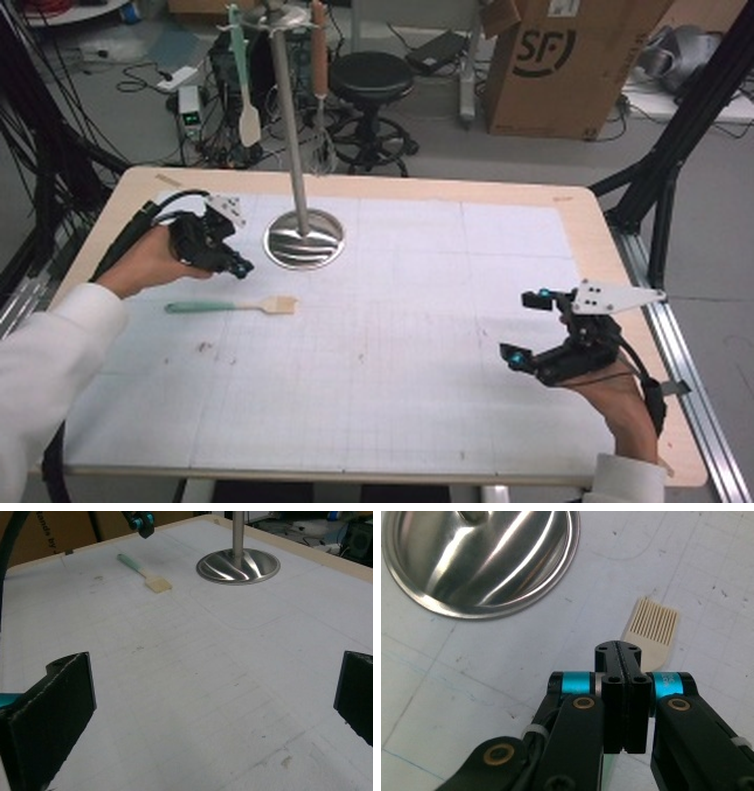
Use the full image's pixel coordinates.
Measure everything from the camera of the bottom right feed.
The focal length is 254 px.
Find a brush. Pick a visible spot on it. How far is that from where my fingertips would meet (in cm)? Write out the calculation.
Where the fingertips would meet: at (612, 667), depth: about 11.4 cm
Brush: at (650, 630), depth: about 17.7 cm
Ahead = object depth - fingertip depth = 17.7 - 11.4 = 6.3 cm
Right of the fingertips: about 3.2 cm
Down from the fingertips: about -2.1 cm
Total distance = sqrt(ahead^2 + right^2 + down^2) = sqrt(6.3^2 + 3.2^2 + (-2.1)^2) = 7.4 cm
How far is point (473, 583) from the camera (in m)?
0.177
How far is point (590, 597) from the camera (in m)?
0.185
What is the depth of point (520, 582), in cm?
18.0
